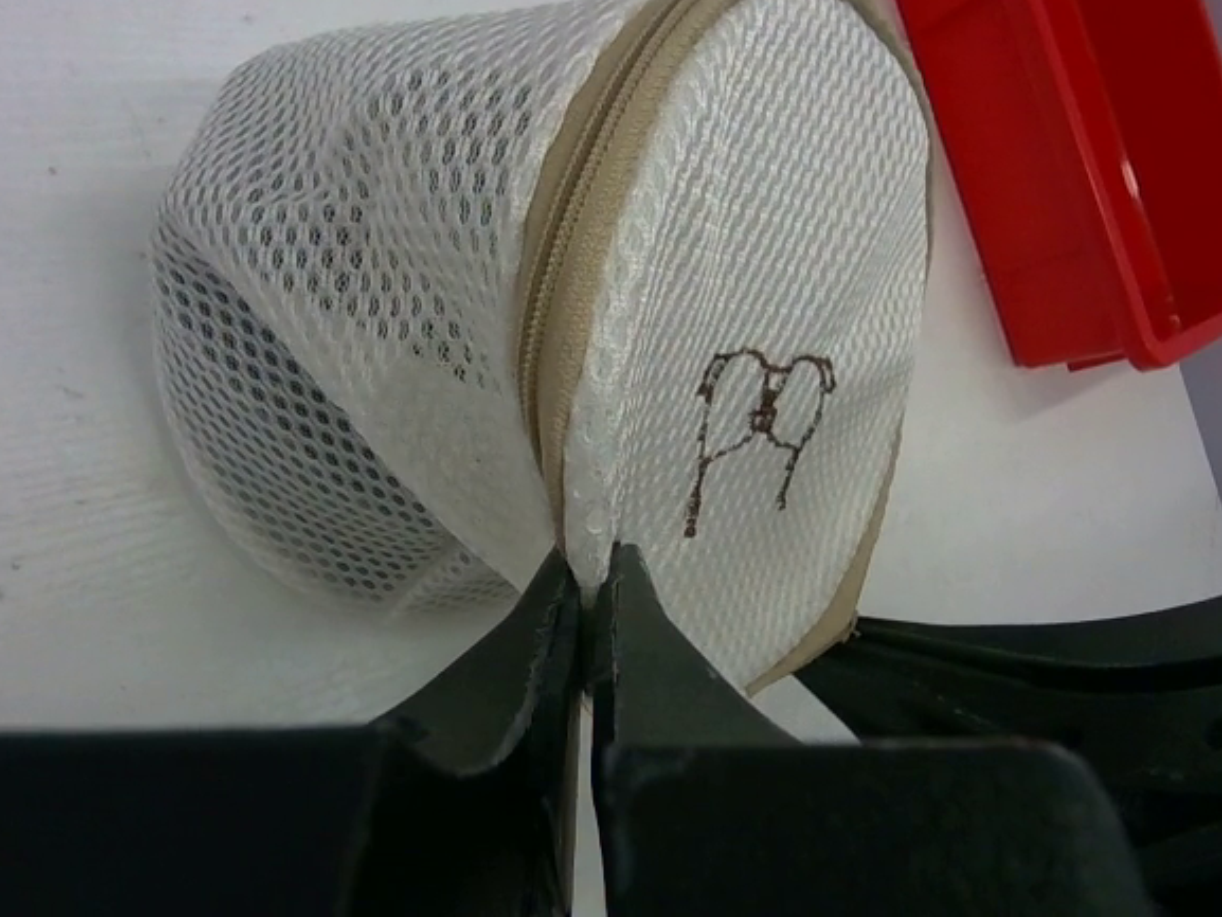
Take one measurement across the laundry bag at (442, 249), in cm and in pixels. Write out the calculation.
Actual size ≈ 16.3 cm
Edges: (167, 192), (913, 347)
Apparent size = √((913 - 167)² + (347 - 192)²) = 762 px
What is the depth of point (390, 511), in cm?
18.7
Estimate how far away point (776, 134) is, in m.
0.143
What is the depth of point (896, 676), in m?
0.207
